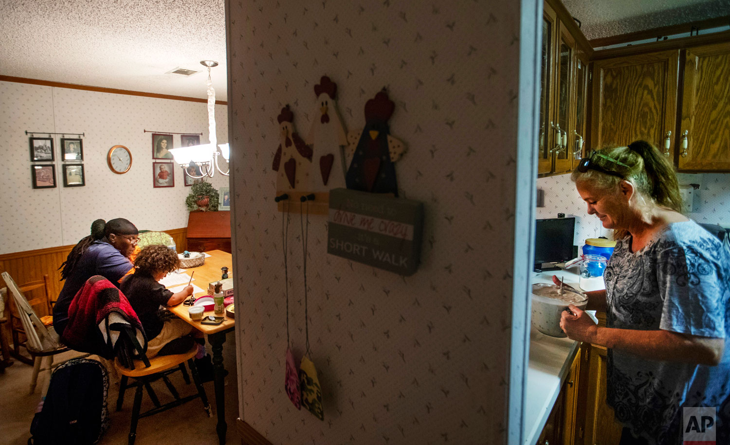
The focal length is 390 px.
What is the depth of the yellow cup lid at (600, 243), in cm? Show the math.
Edges: (585, 241), (616, 243)
True size ≈ 21.7 cm
Size in the image = sqrt((616 - 585)^2 + (243 - 241)^2) = 31 px
Distance = focal length * true size / size in the image = 390 * 21.7 / 31 = 273.0 cm
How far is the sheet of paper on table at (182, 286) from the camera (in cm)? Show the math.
Edges: (168, 289), (205, 291)
True size ≈ 28.7 cm
Size in the image = sqrt((205 - 168)^2 + (291 - 289)^2) = 37 px
Distance = focal length * true size / size in the image = 390 * 28.7 / 37 = 302.5 cm
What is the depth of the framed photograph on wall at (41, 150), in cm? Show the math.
Edges: (30, 149), (53, 149)
True size ≈ 26.5 cm
Size in the image = 53 - 30 = 23 px
Distance = focal length * true size / size in the image = 390 * 26.5 / 23 = 449.3 cm
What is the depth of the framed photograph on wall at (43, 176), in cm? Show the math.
Edges: (32, 176), (55, 176)
True size ≈ 26.4 cm
Size in the image = 55 - 32 = 23 px
Distance = focal length * true size / size in the image = 390 * 26.4 / 23 = 447.7 cm
